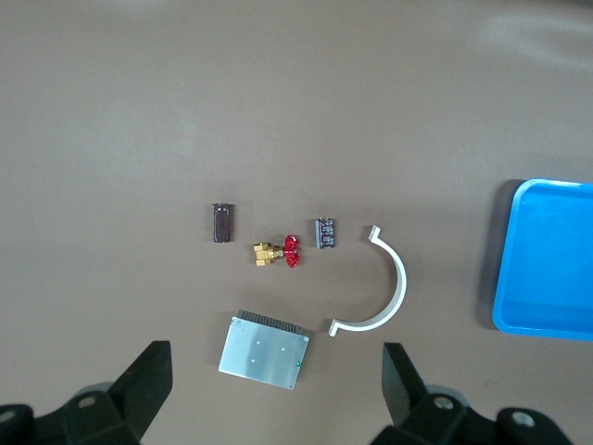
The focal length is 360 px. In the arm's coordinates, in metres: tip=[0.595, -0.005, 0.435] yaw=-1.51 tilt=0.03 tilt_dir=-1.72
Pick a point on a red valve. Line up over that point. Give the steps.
Red valve: pixel (291, 243)
Where the gripper would land: (285, 241)
Gap right in the picture ~ 0.009 m
Gap up in the picture ~ -0.002 m
Picture right, in the arm's axes = (cos(yaw), sin(yaw)) = (cos(-1.51), sin(-1.51)) = (0.061, -0.998)
Picture up, in the arm's axes = (-sin(yaw), cos(yaw)) = (0.998, 0.061)
Move = gap right * picture right + gap up * picture up = 0.009 * (0.061, -0.998) + (-0.002) * (0.998, 0.061) = (-0.001, -0.009) m
New position = tip + move = (0.595, -0.005) + (-0.001, -0.009) = (0.594, -0.014) m
Distance to move = sqrt((-0.001)**2 + (-0.009)**2) = 0.009 m
Lined up to begin with (within 0.02 m)? 0.009 < 0.02, so yes
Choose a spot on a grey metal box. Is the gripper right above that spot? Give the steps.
Grey metal box: pixel (264, 347)
Where the gripper would land: (285, 241)
Gap right in the picture ~ -0.039 m
Gap up in the picture ~ -0.173 m
Picture right, in the arm's axes = (cos(yaw), sin(yaw)) = (cos(-1.51), sin(-1.51)) = (0.061, -0.998)
Picture up, in the arm's axes = (-sin(yaw), cos(yaw)) = (0.998, 0.061)
Move = gap right * picture right + gap up * picture up = -0.039 * (0.061, -0.998) + (-0.173) * (0.998, 0.061) = (-0.175, 0.028) m
New position = tip + move = (0.595, -0.005) + (-0.175, 0.028) = (0.420, 0.023) m
Distance to move = sqrt((-0.175)**2 + 0.028**2) = 0.177 m
Lined up (within 0.02 m)? 0.177 >= 0.02, so no
